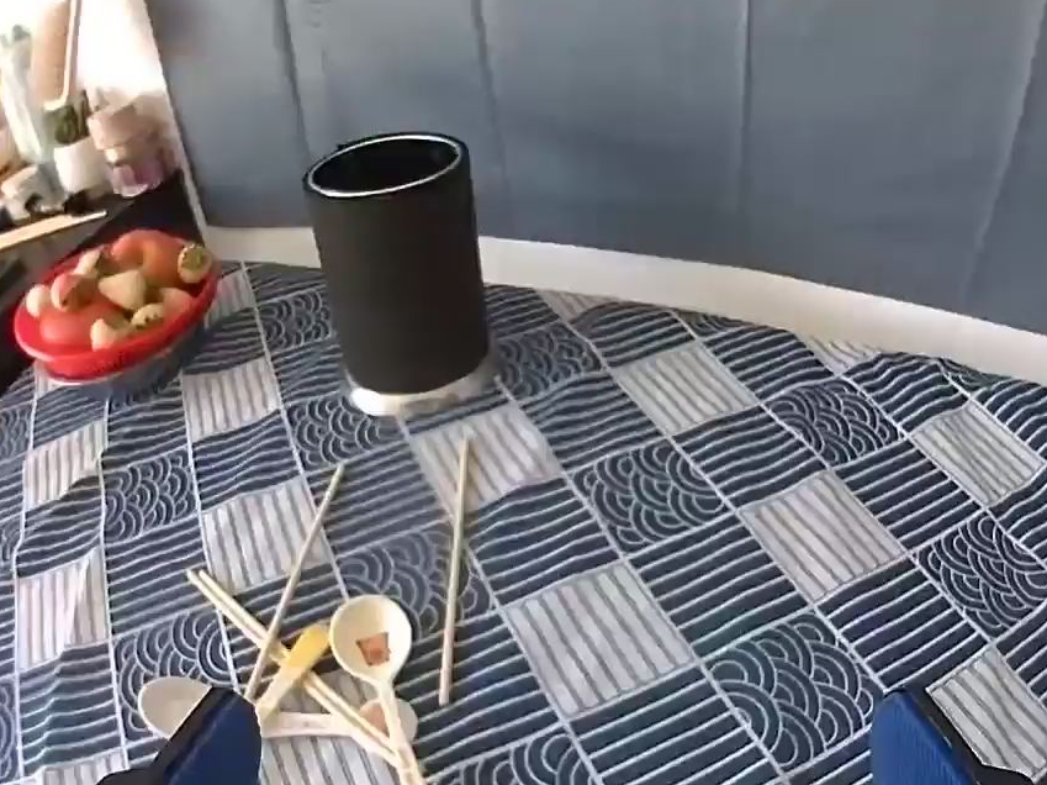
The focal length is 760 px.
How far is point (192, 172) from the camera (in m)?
0.714
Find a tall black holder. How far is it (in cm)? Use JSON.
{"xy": [389, 198], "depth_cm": 40.3}
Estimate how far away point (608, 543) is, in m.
0.421
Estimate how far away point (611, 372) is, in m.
0.526
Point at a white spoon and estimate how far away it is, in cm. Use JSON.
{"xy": [369, 632], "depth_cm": 37.9}
